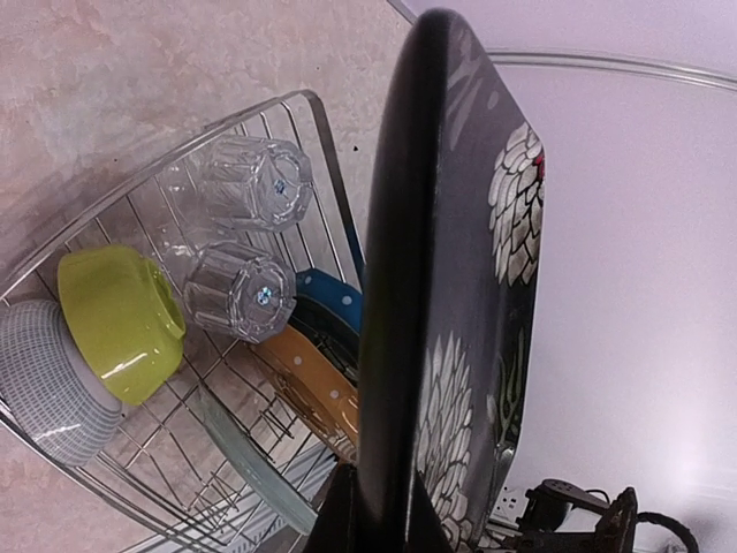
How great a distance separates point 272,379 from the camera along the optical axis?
0.415 meters

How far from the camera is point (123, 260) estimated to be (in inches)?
8.44

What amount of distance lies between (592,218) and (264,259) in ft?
2.148

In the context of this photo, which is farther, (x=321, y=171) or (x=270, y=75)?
(x=321, y=171)

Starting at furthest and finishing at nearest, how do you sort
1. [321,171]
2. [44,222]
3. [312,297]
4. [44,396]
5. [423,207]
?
[321,171]
[312,297]
[44,222]
[44,396]
[423,207]

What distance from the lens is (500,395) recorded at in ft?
0.693

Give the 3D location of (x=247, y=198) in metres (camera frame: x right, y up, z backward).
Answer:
(-0.083, 0.053, -0.264)

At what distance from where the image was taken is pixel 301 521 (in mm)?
264

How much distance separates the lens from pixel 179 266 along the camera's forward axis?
0.343 meters

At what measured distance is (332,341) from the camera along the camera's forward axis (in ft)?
1.162

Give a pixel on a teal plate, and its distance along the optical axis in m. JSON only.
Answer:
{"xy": [230, 444], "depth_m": 0.271}

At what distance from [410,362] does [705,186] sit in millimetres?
825

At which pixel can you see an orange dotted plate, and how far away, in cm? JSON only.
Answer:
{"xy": [311, 386], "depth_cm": 30.8}

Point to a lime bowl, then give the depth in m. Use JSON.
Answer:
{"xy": [121, 323], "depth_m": 0.201}

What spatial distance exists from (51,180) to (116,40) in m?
0.120

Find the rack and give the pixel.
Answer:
[317,127]

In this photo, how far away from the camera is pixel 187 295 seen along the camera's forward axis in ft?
0.956

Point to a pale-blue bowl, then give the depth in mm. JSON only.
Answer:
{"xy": [46, 369], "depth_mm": 164}

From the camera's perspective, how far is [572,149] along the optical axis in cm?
70.4

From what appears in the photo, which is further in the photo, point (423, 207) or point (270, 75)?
point (270, 75)

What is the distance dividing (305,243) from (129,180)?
24.4 centimetres

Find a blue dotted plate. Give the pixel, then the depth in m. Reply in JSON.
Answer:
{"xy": [328, 303], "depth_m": 0.356}

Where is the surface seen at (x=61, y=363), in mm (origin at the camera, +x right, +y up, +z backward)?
(-167, -47, -173)
